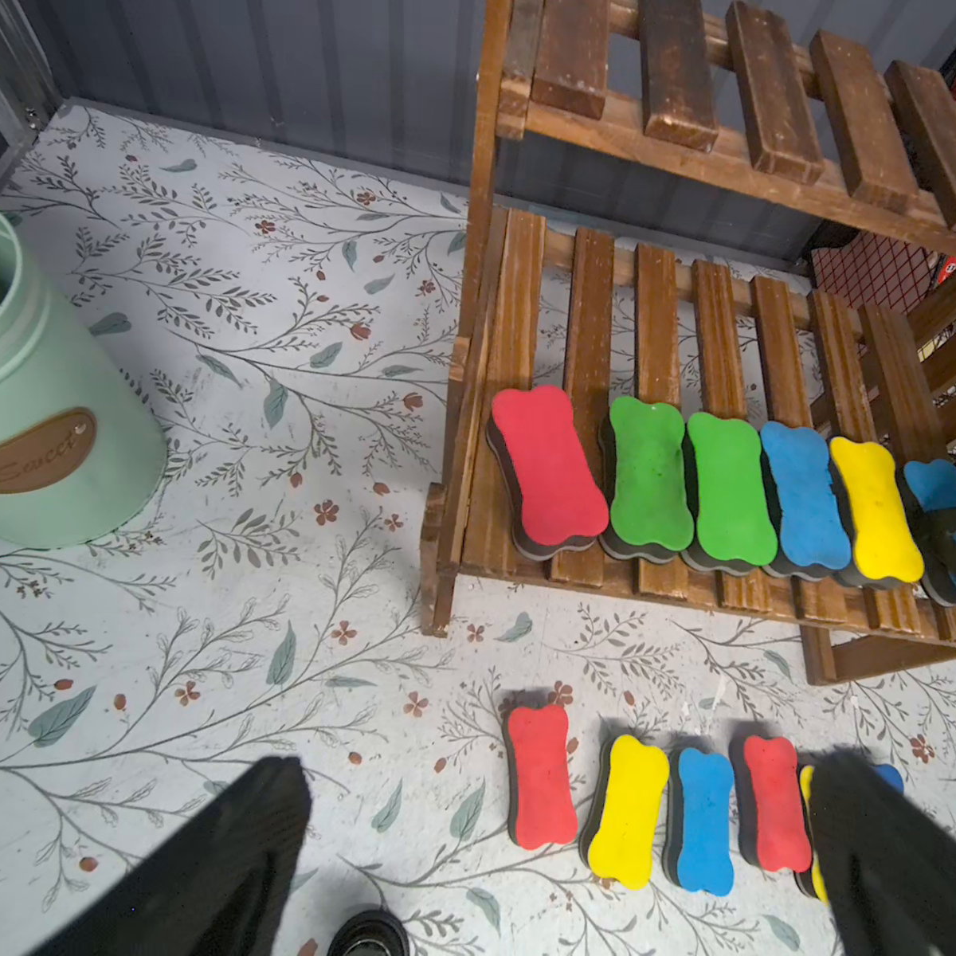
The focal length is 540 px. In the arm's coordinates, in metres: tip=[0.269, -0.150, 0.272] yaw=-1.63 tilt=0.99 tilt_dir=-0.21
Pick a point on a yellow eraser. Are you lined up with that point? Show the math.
Yellow eraser: at (638, 765)
Where the gripper would land, going straight down: (448, 791)
Offset right in the image ~ 0.113 m
Offset up in the image ~ 0.014 m
Image right, in the arm's axes = (cos(yaw), sin(yaw)) = (cos(-1.63), sin(-1.63)) = (-0.059, -0.998)
Image up, in the arm's axes = (-sin(yaw), cos(yaw)) = (0.998, -0.059)
Move = offset right * image right + offset up * image up = 0.113 * (-0.059, -0.998) + 0.014 * (0.998, -0.059) = (0.007, -0.114) m
New position = tip + move = (0.269, -0.150) + (0.007, -0.114) = (0.276, -0.264) m
Distance to move = sqrt(0.007**2 + (-0.114)**2) = 0.114 m
Lined up (within 0.02 m)? 0.114 >= 0.02, so no
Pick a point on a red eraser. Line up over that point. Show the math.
Red eraser: at (542, 821)
Where the gripper would land, going straight down: (448, 791)
Offset right in the image ~ 0.053 m
Offset up in the image ~ -0.014 m
Image right, in the arm's axes = (cos(yaw), sin(yaw)) = (cos(-1.63), sin(-1.63)) = (-0.059, -0.998)
Image up, in the arm's axes = (-sin(yaw), cos(yaw)) = (0.998, -0.059)
Move = offset right * image right + offset up * image up = 0.053 * (-0.059, -0.998) + (-0.014) * (0.998, -0.059) = (-0.017, -0.052) m
New position = tip + move = (0.269, -0.150) + (-0.017, -0.052) = (0.252, -0.202) m
Distance to move = sqrt((-0.017)**2 + (-0.052)**2) = 0.055 m
Lined up before moving (within 0.02 m)? 0.055 >= 0.02, so no
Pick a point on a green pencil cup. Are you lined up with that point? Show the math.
Green pencil cup: at (11, 426)
Where the gripper would land, going straight down: (448, 791)
Offset right in the image ~ -0.215 m
Offset up in the image ~ 0.134 m
Image right, in the arm's axes = (cos(yaw), sin(yaw)) = (cos(-1.63), sin(-1.63)) = (-0.059, -0.998)
Image up, in the arm's axes = (-sin(yaw), cos(yaw)) = (0.998, -0.059)
Move = offset right * image right + offset up * image up = -0.215 * (-0.059, -0.998) + 0.134 * (0.998, -0.059) = (0.146, 0.207) m
New position = tip + move = (0.269, -0.150) + (0.146, 0.207) = (0.415, 0.057) m
Distance to move = sqrt(0.146**2 + 0.207**2) = 0.253 m
Lined up (within 0.02 m)? 0.253 >= 0.02, so no
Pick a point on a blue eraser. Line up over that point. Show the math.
Blue eraser: at (707, 778)
Where the gripper would land, going straight down: (448, 791)
Offset right in the image ~ 0.159 m
Offset up in the image ~ 0.006 m
Image right, in the arm's axes = (cos(yaw), sin(yaw)) = (cos(-1.63), sin(-1.63)) = (-0.059, -0.998)
Image up, in the arm's axes = (-sin(yaw), cos(yaw)) = (0.998, -0.059)
Move = offset right * image right + offset up * image up = 0.159 * (-0.059, -0.998) + 0.006 * (0.998, -0.059) = (-0.003, -0.159) m
New position = tip + move = (0.269, -0.150) + (-0.003, -0.159) = (0.266, -0.309) m
Distance to move = sqrt((-0.003)**2 + (-0.159)**2) = 0.159 m
Lined up before moving (within 0.02 m)? 0.159 >= 0.02, so no
